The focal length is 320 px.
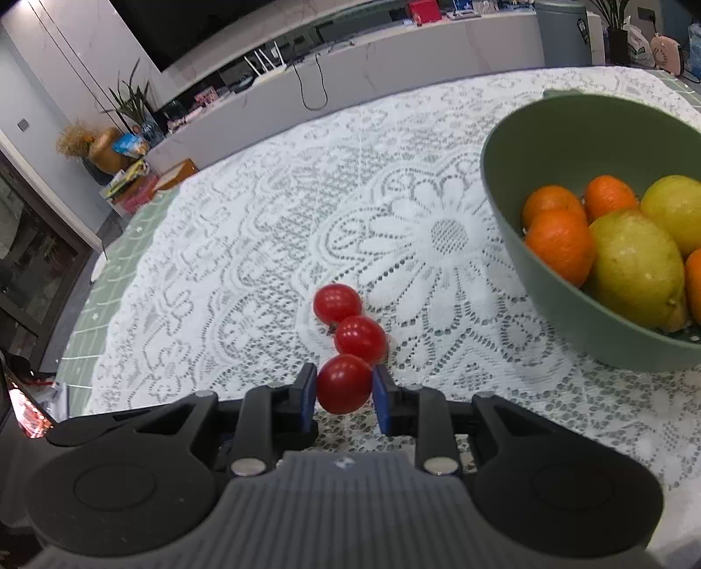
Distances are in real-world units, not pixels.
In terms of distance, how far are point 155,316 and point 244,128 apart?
1627 millimetres

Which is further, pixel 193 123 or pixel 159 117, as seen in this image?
pixel 159 117

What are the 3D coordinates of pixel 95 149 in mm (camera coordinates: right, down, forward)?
(-1739, -1008, 1622)

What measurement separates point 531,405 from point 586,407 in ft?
0.113

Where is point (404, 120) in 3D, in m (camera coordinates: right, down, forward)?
(0.075, -0.222, 0.372)

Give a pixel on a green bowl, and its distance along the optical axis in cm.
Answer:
(613,341), 9.6 cm

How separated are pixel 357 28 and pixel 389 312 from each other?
187.5 centimetres

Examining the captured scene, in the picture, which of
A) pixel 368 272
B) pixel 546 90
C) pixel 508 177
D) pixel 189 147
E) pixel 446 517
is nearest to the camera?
pixel 446 517

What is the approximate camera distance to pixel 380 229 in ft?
0.903

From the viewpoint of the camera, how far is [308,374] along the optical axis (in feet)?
0.405

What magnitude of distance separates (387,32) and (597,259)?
5.555 ft

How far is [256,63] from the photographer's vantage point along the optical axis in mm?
1462

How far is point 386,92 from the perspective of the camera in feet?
4.634

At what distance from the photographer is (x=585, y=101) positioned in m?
0.156

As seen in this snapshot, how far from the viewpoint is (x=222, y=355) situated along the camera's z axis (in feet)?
0.865

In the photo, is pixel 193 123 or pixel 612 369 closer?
pixel 612 369

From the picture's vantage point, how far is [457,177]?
10.82 inches

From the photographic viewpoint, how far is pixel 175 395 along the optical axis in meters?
0.260
